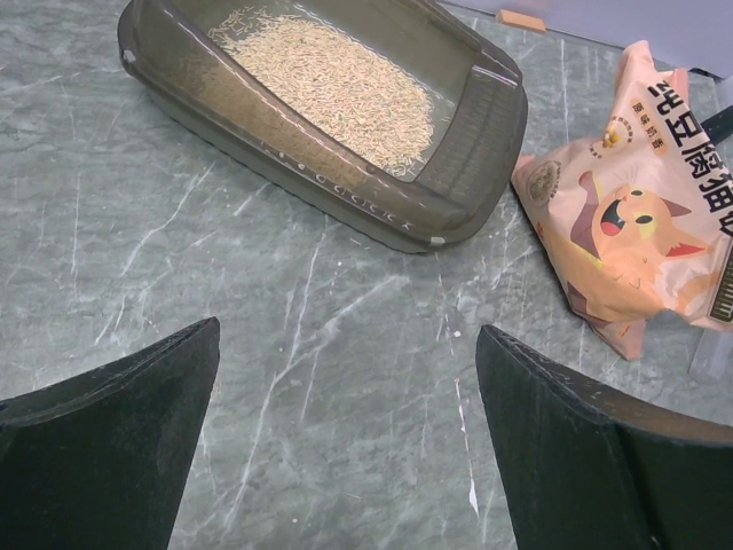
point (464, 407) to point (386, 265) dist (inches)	5.8
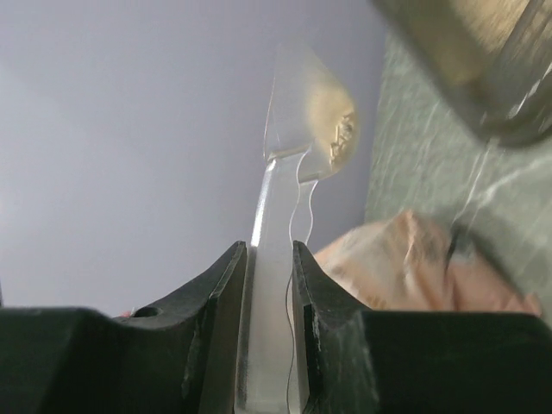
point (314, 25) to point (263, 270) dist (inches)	26.5
